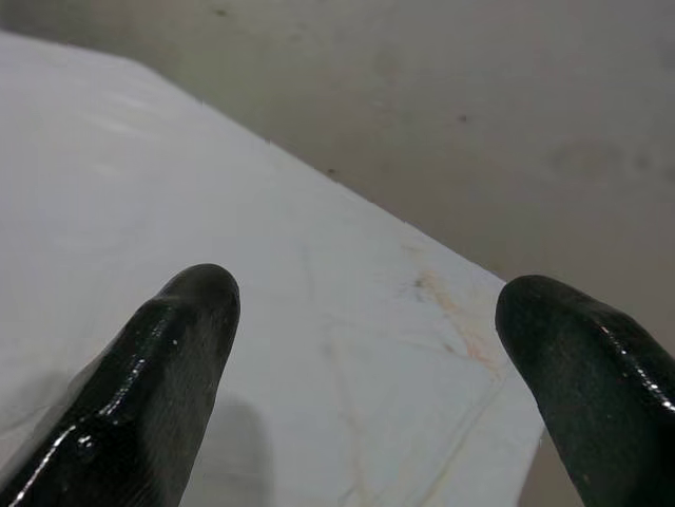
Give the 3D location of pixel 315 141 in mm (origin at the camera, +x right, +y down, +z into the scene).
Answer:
(-58, -226, 877)

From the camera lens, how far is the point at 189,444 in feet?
0.244

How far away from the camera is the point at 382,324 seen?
0.829ft

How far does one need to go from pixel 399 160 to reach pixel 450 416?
69.4cm

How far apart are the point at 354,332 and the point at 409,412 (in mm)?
56

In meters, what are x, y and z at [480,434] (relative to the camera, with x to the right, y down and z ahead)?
(0.063, 0.085, 0.199)

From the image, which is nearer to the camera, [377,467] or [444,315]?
[377,467]

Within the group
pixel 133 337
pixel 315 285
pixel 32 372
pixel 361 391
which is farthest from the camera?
pixel 315 285

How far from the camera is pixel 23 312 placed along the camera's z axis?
0.573 ft

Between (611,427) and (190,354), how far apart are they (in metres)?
0.070

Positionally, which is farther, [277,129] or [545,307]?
[277,129]

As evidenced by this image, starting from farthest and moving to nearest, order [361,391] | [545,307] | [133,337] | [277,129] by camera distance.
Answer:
1. [277,129]
2. [361,391]
3. [545,307]
4. [133,337]

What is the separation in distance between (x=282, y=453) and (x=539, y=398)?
0.103 metres

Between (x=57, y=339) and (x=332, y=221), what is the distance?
23.1 centimetres

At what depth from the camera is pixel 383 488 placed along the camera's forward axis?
15.8 cm

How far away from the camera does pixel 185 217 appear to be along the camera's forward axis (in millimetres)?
292

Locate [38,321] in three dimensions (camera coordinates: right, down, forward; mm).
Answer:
(-125, 29, 173)

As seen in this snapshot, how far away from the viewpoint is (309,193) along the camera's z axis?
40.8 cm

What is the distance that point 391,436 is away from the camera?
0.180 m

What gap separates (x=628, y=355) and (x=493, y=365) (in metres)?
0.198

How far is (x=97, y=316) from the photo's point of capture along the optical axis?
0.187m

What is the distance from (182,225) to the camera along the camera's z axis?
0.921 feet

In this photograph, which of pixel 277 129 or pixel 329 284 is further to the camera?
pixel 277 129
